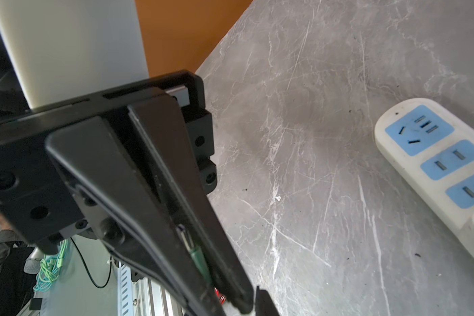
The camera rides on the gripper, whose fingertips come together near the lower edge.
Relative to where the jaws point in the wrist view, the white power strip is 17 millimeters up.
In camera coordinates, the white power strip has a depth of 166 millimeters.
